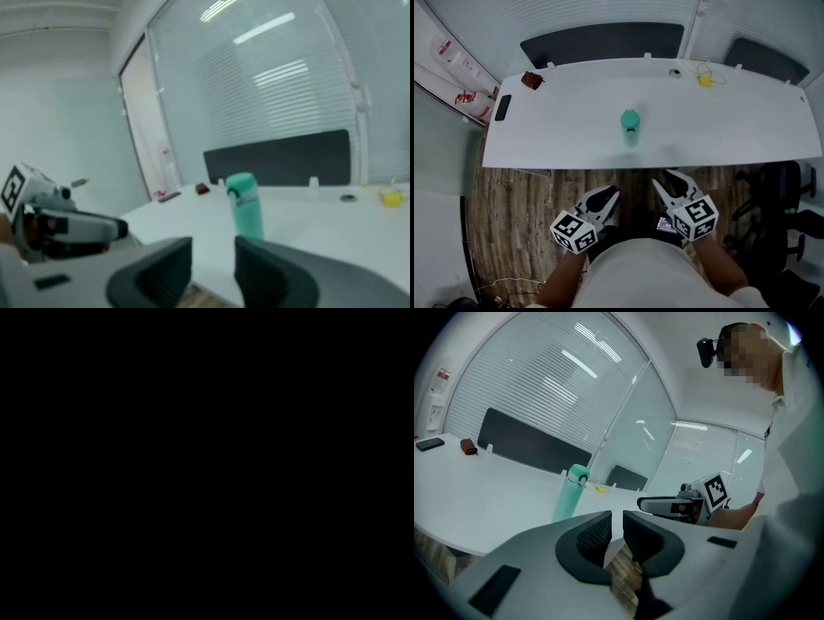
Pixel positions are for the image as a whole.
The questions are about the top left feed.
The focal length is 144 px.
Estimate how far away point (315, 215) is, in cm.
40.5
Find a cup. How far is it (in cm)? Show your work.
Location: (243, 206)
Opposite edges: (231, 208), (259, 204)
Apparent size = √((259 - 231)² + (208 - 204)²) = 28 px
Real size ≈ 5.6 cm
Depth = focal length · real size / apparent size = 144 · 5.6 / 28 = 28.8 cm
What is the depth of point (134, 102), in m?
2.126
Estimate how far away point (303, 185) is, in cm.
60.8
